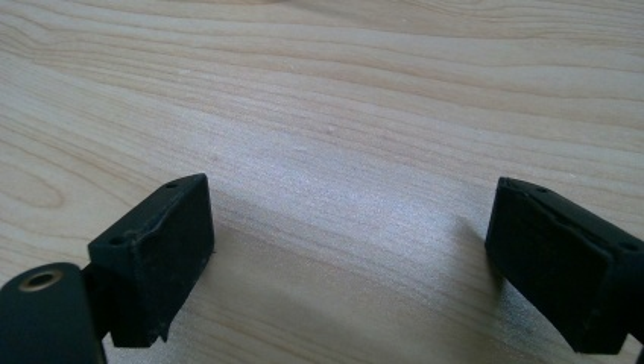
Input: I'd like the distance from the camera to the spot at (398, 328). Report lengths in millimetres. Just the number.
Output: 90
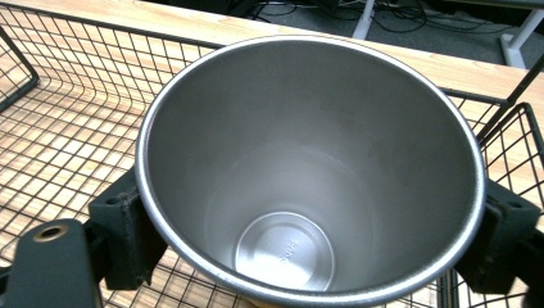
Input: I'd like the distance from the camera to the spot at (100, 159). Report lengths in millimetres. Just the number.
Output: 208
